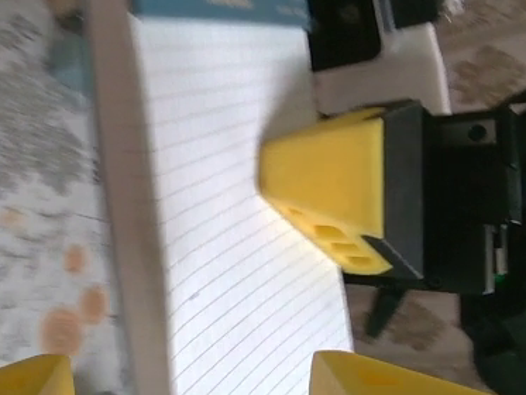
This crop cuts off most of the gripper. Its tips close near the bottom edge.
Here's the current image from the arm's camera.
How much space is there between your fingertips and the notepad @ (231, 301)?
Answer:
4.4 centimetres
